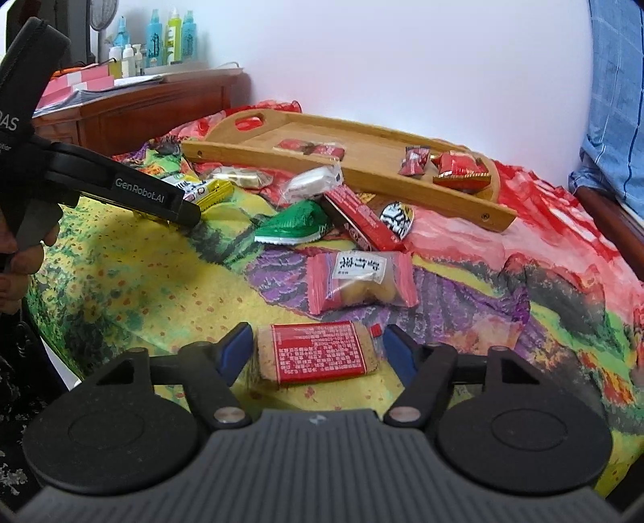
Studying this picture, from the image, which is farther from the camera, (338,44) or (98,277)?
(338,44)

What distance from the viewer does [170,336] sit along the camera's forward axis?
0.511 ft

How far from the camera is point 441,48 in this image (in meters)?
0.549

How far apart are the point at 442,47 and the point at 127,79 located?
75.5 centimetres

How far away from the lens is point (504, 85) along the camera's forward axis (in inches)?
21.12

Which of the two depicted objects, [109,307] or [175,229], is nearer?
[109,307]

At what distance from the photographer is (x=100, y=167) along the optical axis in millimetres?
109

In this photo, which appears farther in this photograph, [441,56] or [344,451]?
[441,56]

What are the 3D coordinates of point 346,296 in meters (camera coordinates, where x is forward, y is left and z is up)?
(0.175, -0.017, -0.024)

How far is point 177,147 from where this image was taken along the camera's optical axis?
384 mm

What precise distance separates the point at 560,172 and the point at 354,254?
0.764m

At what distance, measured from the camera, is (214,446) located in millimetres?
45

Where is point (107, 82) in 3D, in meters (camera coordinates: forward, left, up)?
(0.453, 0.463, 0.382)

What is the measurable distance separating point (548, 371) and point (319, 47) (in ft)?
2.657

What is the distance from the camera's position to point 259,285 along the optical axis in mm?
192

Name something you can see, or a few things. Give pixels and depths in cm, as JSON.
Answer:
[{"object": "stiff red-labelled bar", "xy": [317, 355], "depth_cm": 13.1}]

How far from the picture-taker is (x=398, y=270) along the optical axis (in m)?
0.183

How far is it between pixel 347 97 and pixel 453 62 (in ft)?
0.962
